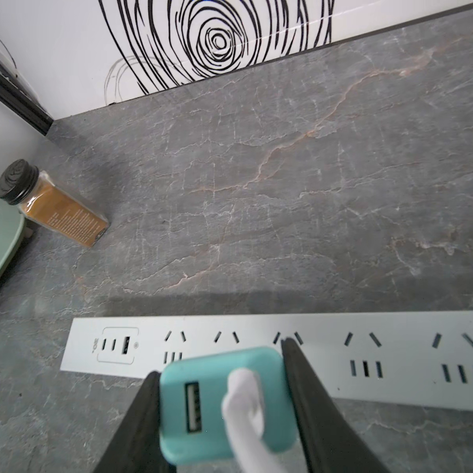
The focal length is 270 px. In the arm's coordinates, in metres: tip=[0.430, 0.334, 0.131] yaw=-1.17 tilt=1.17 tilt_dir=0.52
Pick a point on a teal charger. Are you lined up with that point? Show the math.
Teal charger: pixel (194, 439)
Where the gripper would land if it went straight down: (225, 387)
Error right in the picture ≈ -0.002 m
Error up in the picture ≈ -0.015 m
Picture right, in the arm's axes = (cos(yaw), sin(yaw)) = (cos(-1.17), sin(-1.17)) = (0.390, -0.921)
Picture up, in the arm's axes = (-sin(yaw), cos(yaw)) = (0.921, 0.390)
Move = error right * picture right + error up * picture up = -0.002 * (0.390, -0.921) + (-0.015) * (0.921, 0.390) = (-0.015, -0.004) m
New position = tip + move = (0.430, 0.334) + (-0.015, -0.004) = (0.415, 0.330) m
Distance to move = sqrt((-0.015)^2 + (-0.004)^2) = 0.016 m
Lined up (within 0.02 m)? 0.016 < 0.02, so yes
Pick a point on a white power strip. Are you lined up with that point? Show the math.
White power strip: pixel (425, 358)
Where the gripper would land if it went straight down: (225, 387)
Error right in the picture ≈ 0.092 m
Error up in the picture ≈ 0.022 m
Picture right, in the arm's axes = (cos(yaw), sin(yaw)) = (cos(-1.17), sin(-1.17)) = (0.390, -0.921)
Picture up, in the arm's axes = (-sin(yaw), cos(yaw)) = (0.921, 0.390)
Move = error right * picture right + error up * picture up = 0.092 * (0.390, -0.921) + 0.022 * (0.921, 0.390) = (0.056, -0.076) m
New position = tip + move = (0.430, 0.334) + (0.056, -0.076) = (0.486, 0.258) m
Distance to move = sqrt(0.056^2 + (-0.076)^2) = 0.094 m
Lined up (within 0.02 m)? 0.094 >= 0.02, so no
